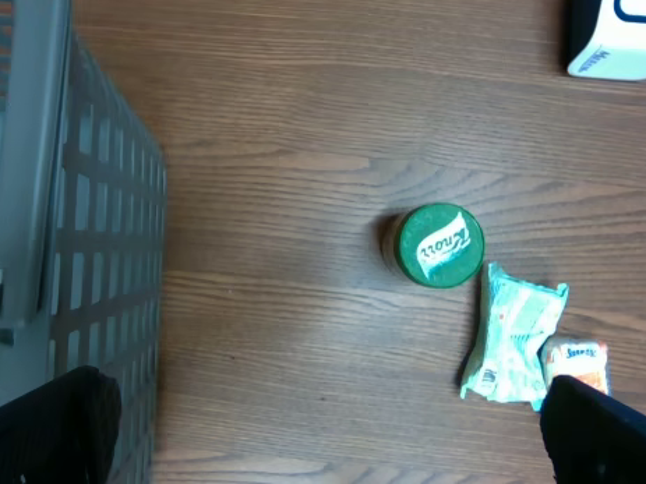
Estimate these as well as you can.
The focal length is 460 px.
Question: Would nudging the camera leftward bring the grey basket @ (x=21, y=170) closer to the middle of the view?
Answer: Yes.

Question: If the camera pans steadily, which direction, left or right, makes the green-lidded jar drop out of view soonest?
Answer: Left.

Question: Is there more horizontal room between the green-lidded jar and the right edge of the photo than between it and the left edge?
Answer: No.

